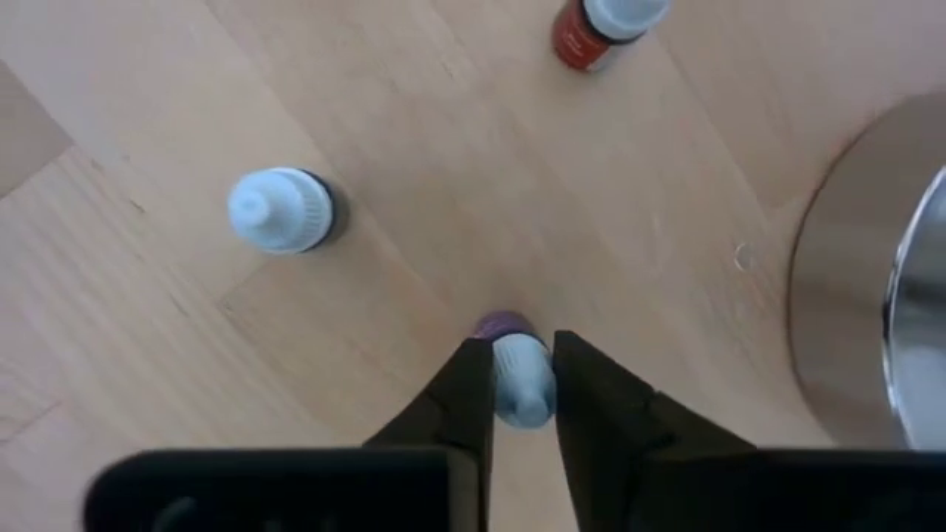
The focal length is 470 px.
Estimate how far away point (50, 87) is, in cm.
12.2
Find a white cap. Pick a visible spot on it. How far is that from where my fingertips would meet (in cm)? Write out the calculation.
Where the fingertips would meet: at (524, 348), depth ~ 10.9 cm
White cap: at (281, 200), depth ~ 9.3 cm
Ahead = object depth - fingertip depth = 9.3 - 10.9 = -1.6 cm
Right of the fingertips ~ -4.9 cm
Down from the fingertips ~ -3.2 cm
Straight-line distance = sqrt(ahead**2 + right**2 + down**2) = sqrt((-1.6)**2 + (-4.9)**2 + (-3.2)**2) = 6.1 cm
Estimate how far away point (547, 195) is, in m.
0.141
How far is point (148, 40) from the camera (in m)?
0.124
